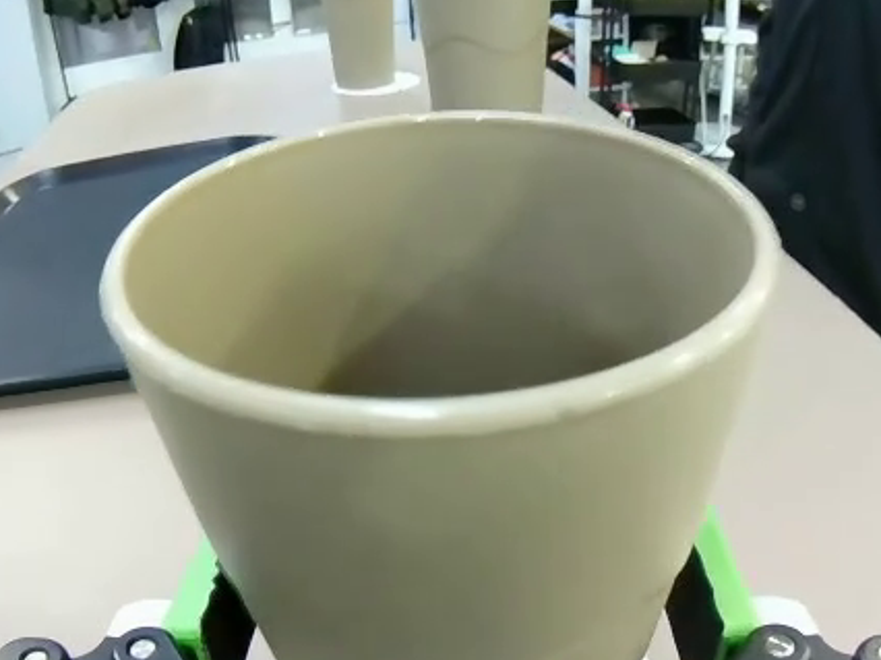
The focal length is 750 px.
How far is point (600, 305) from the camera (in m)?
0.119
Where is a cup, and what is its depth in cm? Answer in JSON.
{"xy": [449, 294], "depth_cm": 12.9}
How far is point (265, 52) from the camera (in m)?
3.976
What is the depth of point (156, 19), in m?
3.744
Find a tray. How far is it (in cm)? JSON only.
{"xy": [3, 321], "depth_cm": 38.9}
